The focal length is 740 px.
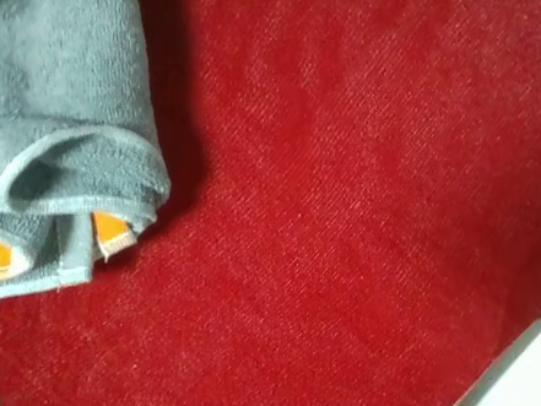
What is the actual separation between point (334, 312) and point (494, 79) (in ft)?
0.484

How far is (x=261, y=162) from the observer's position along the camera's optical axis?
15.58 inches

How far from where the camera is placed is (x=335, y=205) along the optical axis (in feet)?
1.290

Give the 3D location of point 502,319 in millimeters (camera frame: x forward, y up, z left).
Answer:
(387, -61, -120)

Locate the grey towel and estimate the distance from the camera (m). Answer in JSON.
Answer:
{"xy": [10, 88], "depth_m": 0.330}

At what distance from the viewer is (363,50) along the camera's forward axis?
395 mm

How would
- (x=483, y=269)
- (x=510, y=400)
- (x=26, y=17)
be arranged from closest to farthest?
1. (x=26, y=17)
2. (x=483, y=269)
3. (x=510, y=400)

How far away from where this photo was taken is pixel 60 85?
33.6cm

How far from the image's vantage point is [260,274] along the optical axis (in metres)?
0.394

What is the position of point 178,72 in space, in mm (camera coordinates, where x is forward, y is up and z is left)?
(399, 69, 49)

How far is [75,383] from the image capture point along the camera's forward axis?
39.6 centimetres

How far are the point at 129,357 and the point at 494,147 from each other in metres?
0.221

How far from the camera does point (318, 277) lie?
392 millimetres

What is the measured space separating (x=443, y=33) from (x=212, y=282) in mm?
178

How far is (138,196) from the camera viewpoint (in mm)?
348

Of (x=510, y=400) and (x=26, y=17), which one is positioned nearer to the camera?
(x=26, y=17)

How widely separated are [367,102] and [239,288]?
0.392 feet

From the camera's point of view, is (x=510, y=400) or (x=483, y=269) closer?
(x=483, y=269)
